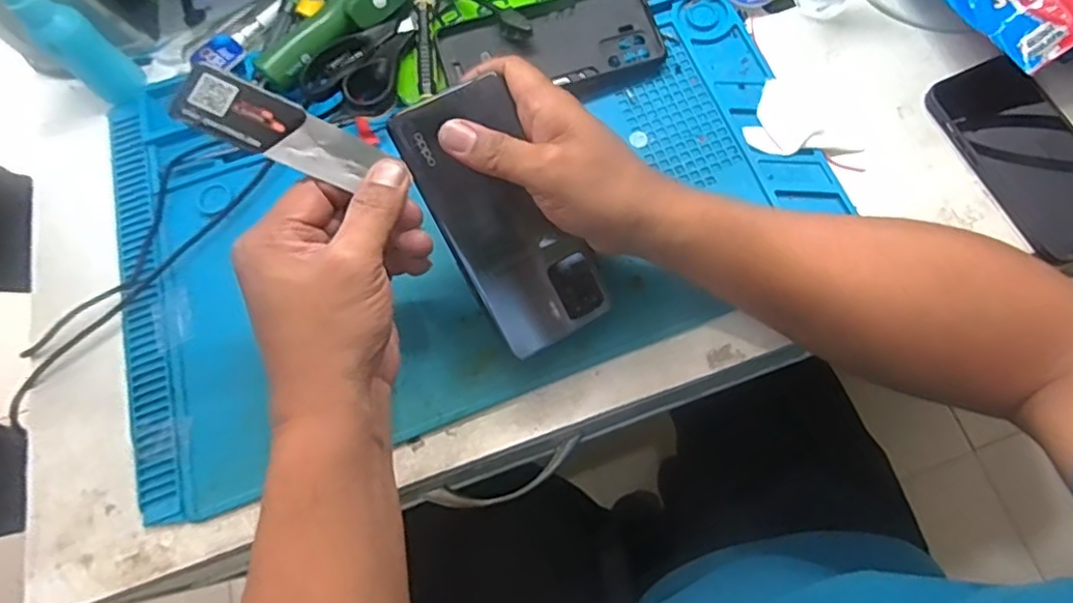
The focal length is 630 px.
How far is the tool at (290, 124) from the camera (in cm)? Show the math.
Opposite edges: (181, 87), (369, 173)
Physical span parallel to the image plane: about 10.9 cm
Apparent span = sqrt((369 - 181)^2 + (173 - 87)^2) = 207 px
Depth = focal length * physical span / apparent span = 630 * 10.9 / 207 = 33.2 cm
